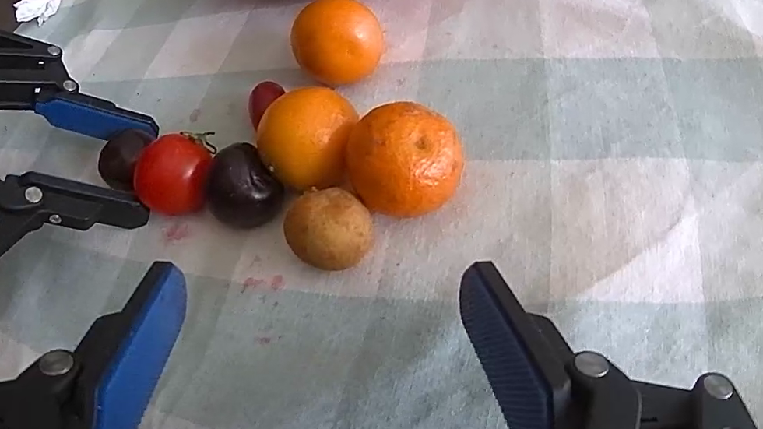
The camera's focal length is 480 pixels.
If the red tomato at 172,168 were packed so it is in the same image column as the small brown fruit at 328,228, would that mean pushing it right?
yes

In a depth visualization where nearer surfaces are drawn brighter, which would appear brighter, the small brown fruit at 328,228 or the white tissue at 43,6?
the small brown fruit

Would the NumPy slice img[:, :img.shape[1] // 2] include the white tissue at 43,6?
yes

If the image were displayed upside down on a monitor, which of the white tissue at 43,6 or the small brown fruit at 328,228 would a viewer see further up the screen?
the small brown fruit

To grab the small brown fruit at 328,228 from the side while staying clear of the red tomato at 172,168, approach from its left or right side, camera's view?
right

If the camera's far clipping plane were pulled steadily inward, which of the white tissue at 43,6 or the small brown fruit at 328,228 would get clipped first?
the white tissue

